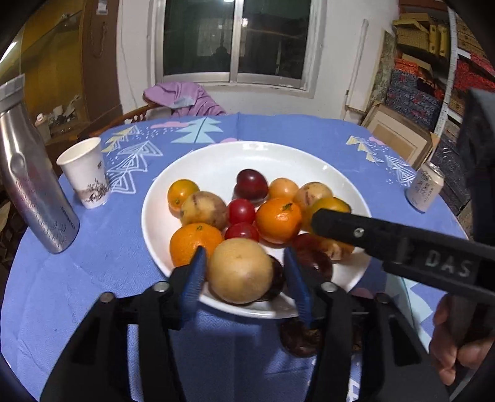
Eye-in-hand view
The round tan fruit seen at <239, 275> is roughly 41 millimetres across.
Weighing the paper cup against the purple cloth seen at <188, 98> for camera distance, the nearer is the paper cup.
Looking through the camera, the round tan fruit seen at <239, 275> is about 104 millimetres away.
